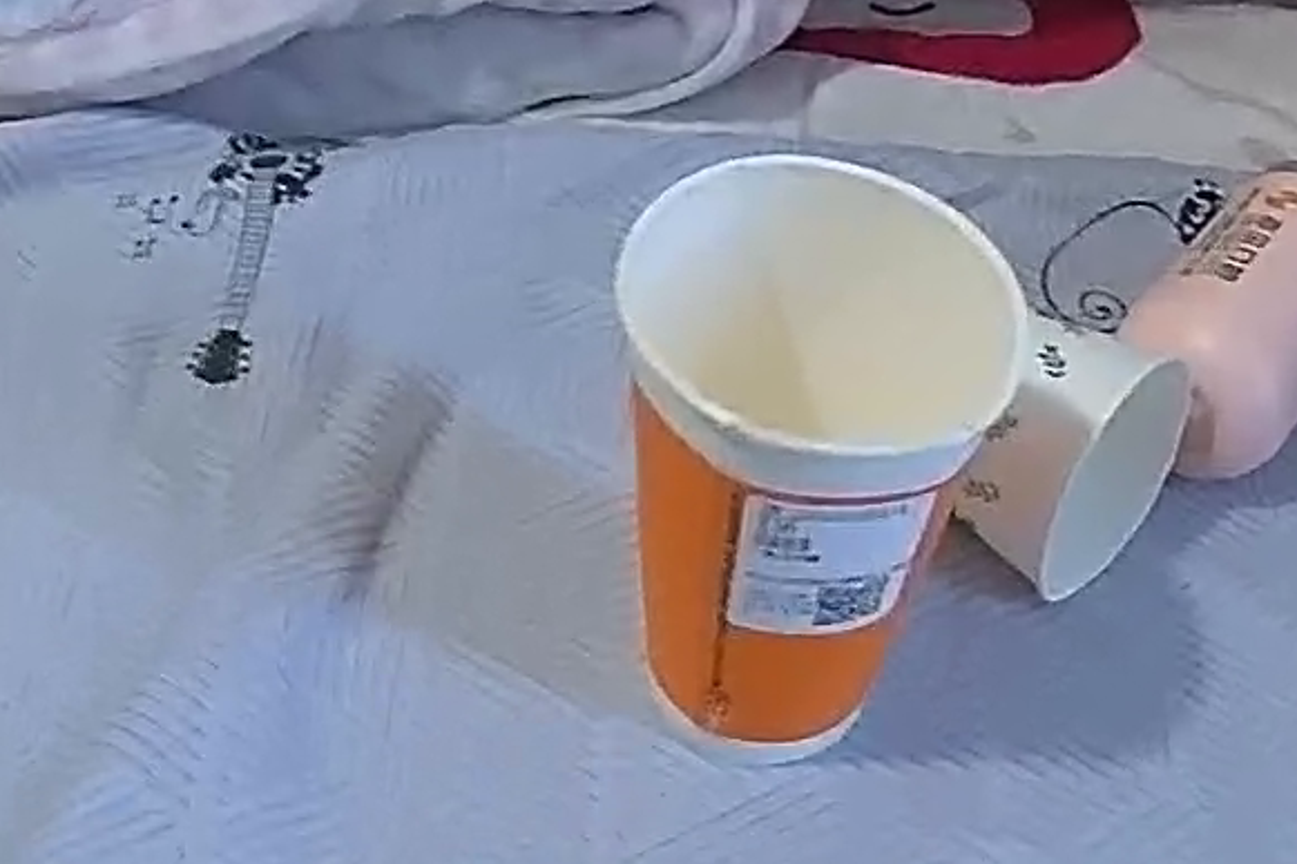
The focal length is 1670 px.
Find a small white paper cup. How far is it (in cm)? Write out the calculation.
Pixel: (1088, 474)
Edges: (1023, 577), (1122, 343)
Apparent size = sqrt((1122 - 1023)**2 + (577 - 343)**2) = 254 px
True size ~ 6.8 cm
Distance from the camera = focal length * true size / apparent size = 1670 * 6.8 / 254 = 44.7 cm
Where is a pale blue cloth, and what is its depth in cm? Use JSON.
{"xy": [262, 775], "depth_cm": 40.5}
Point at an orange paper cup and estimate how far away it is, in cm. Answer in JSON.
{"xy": [802, 474], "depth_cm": 32.1}
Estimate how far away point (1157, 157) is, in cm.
62.6
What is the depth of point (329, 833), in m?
0.40
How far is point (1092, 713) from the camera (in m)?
0.44
